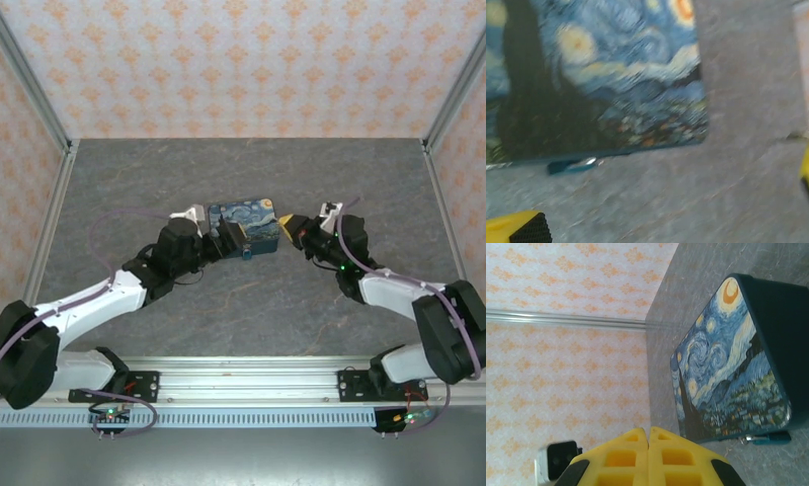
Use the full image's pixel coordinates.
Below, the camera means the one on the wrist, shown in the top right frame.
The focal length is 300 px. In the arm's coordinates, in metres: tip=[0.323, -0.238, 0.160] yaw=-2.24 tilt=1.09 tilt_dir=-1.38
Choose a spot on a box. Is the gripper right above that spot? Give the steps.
Box: at (593, 43)
Going straight down, the gripper lands at: (499, 215)
Error right in the picture ≈ 0.010 m
Error up in the picture ≈ 0.094 m
Picture right, in the arm's axes = (cos(yaw), sin(yaw)) = (cos(-2.24), sin(-2.24)) = (-0.620, -0.784)
Picture up, in the arm's axes = (-sin(yaw), cos(yaw)) = (0.784, -0.620)
Move = error right × picture right + error up × picture up = 0.010 × (-0.620, -0.784) + 0.094 × (0.784, -0.620) = (0.067, -0.066) m
New position = tip + move = (0.323, -0.238) + (0.067, -0.066) = (0.390, -0.304) m
Length of the move = √(0.067² + (-0.066)²) = 0.094 m
Lined up (within 0.02 m)? 0.094 ≥ 0.02, so no
